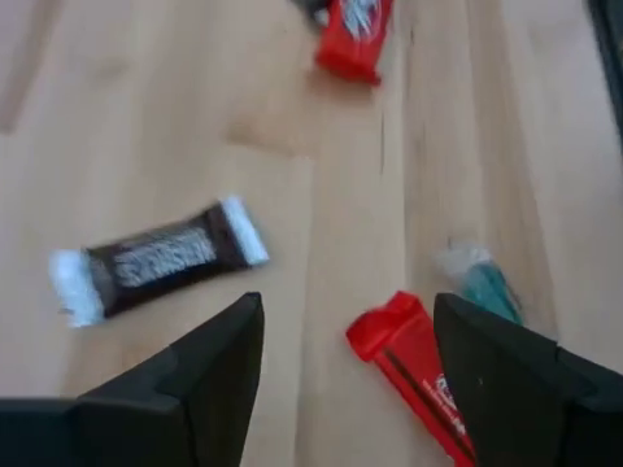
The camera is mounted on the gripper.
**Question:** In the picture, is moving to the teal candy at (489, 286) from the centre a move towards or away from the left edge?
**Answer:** away from

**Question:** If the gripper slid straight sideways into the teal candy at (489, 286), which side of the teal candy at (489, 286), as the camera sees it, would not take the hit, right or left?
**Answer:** right

